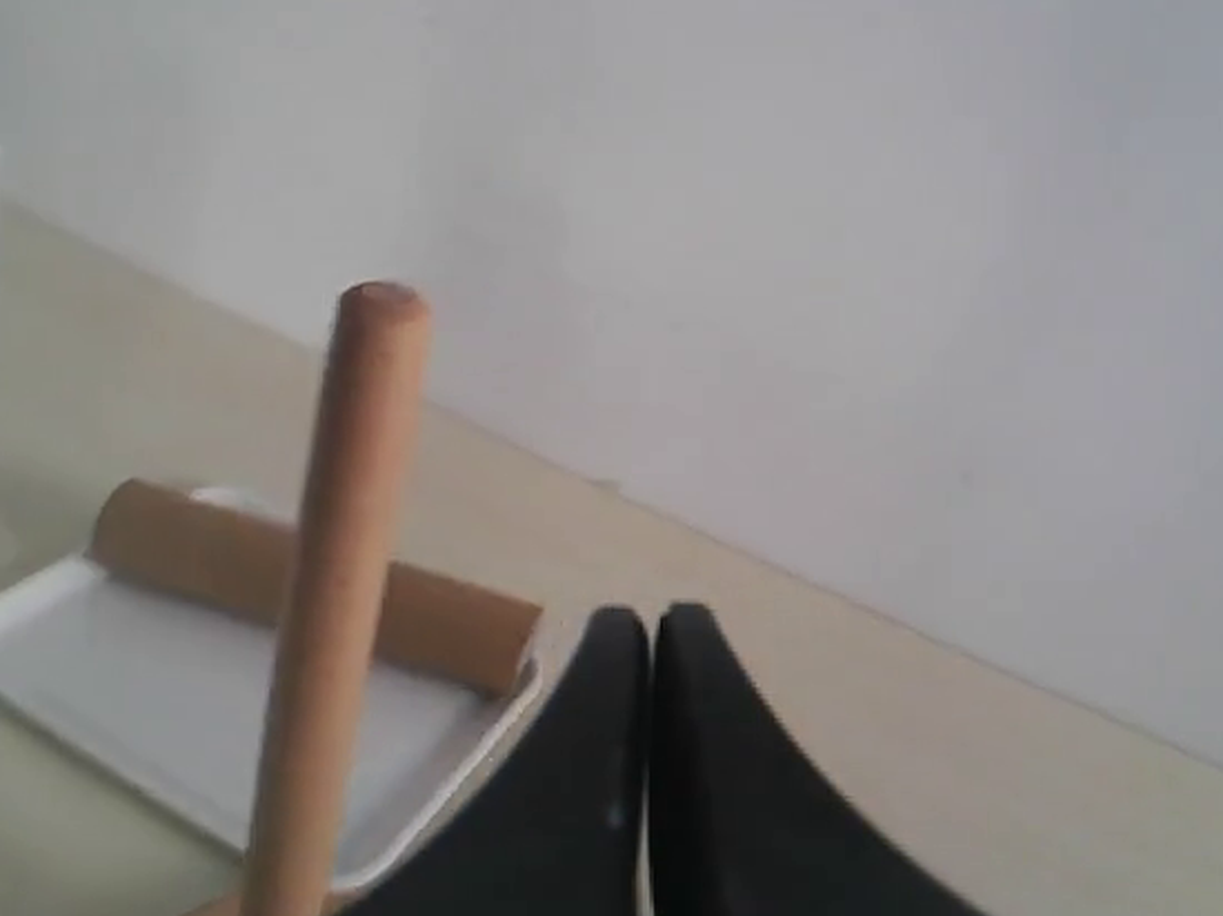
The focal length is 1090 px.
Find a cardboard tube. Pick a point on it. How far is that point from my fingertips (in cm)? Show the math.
Where the fingertips would meet: pixel (659, 683), depth ≈ 12.0 cm
Cardboard tube: pixel (363, 439), depth ≈ 28.0 cm
Ahead = object depth - fingertip depth = 28.0 - 12.0 = 16.0 cm
Right of the fingertips ≈ -7.6 cm
Down from the fingertips ≈ -2.0 cm
Total distance = √(ahead² + right² + down²) = √(16.0² + (-7.6)² + (-2.0)²) = 17.8 cm
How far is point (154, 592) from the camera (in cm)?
61.8
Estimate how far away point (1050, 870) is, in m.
0.598
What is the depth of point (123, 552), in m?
0.602
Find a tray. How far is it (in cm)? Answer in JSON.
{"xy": [145, 681], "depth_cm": 56.2}
